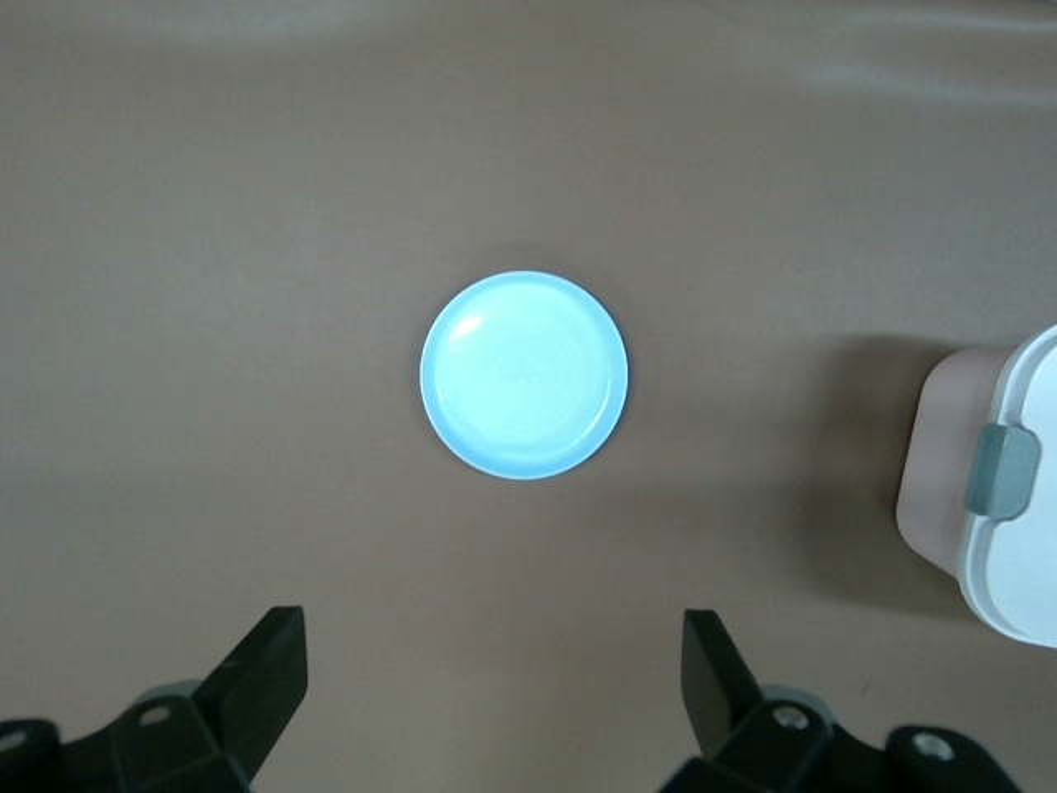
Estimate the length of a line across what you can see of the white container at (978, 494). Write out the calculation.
True size ≈ 21.6 cm
Opposite edges: (976, 349), (976, 613)
Size in pixels = 613 - 349 = 264 px
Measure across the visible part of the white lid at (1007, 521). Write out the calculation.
True size ≈ 19.4 cm
Opposite edges: (1007, 365), (1007, 633)
Size in pixels = 633 - 365 = 268 px
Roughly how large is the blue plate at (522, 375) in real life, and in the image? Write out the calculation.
True size ≈ 18.6 cm
Opposite edges: (523, 271), (523, 478)
Size in pixels = 478 - 271 = 207 px
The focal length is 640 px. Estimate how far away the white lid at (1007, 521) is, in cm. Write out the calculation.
Distance = focal length · true size / size in pixels = 640 · 19.4 / 268 = 46.3 cm
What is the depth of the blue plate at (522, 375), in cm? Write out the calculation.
Distance = focal length · true size / size in pixels = 640 · 18.6 / 207 = 57.5 cm
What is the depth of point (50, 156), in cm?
57.4
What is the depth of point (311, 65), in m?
0.568
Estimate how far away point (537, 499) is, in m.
0.602
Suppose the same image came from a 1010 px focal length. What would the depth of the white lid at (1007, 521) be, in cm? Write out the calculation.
Distance = focal length · true size / size in pixels = 1010 · 19.4 / 268 = 73.1 cm
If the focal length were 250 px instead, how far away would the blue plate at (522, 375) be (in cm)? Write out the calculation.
Distance = focal length · true size / size in pixels = 250 · 18.6 / 207 = 22.5 cm
